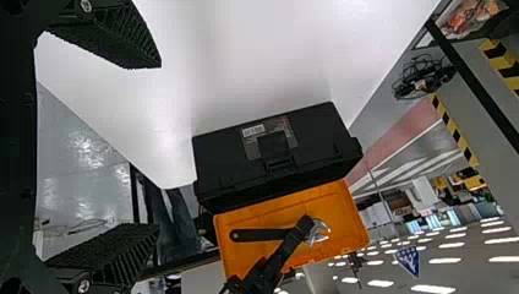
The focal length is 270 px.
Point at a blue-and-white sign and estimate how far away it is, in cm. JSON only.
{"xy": [405, 255], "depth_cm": 422.4}
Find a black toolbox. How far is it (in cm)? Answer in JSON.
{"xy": [274, 156], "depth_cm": 53.8}
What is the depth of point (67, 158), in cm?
202.2
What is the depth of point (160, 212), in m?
2.19
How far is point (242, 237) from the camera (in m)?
0.59
